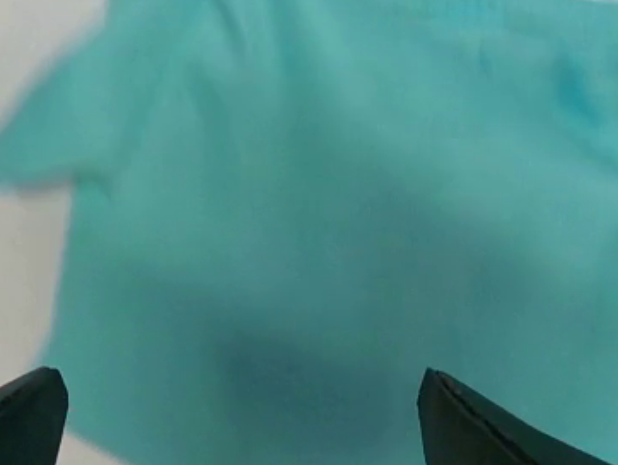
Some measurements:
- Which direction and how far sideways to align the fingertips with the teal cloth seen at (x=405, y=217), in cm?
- Roughly 6 cm right.
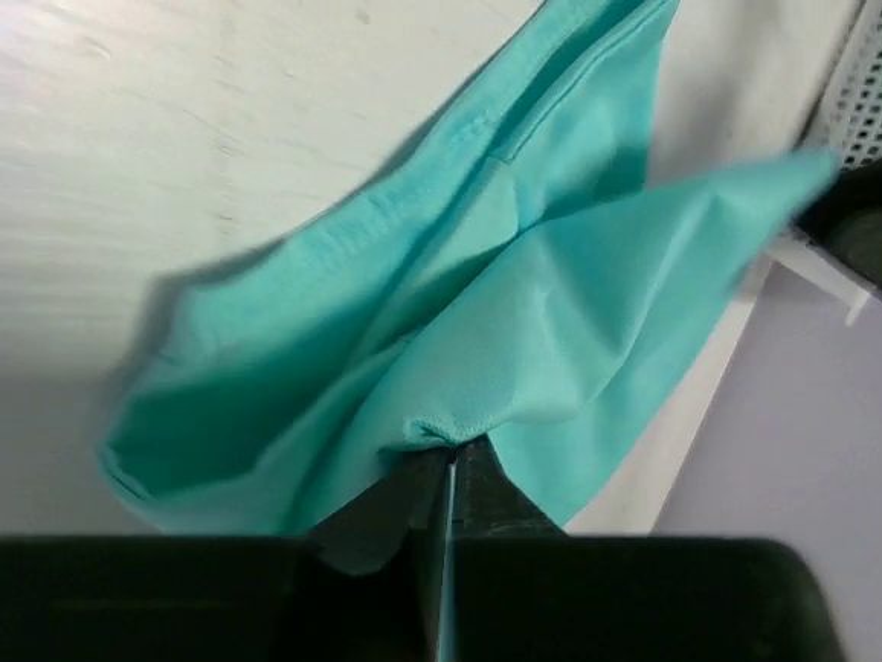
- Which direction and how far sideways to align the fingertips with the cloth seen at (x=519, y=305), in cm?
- Roughly 2 cm right.
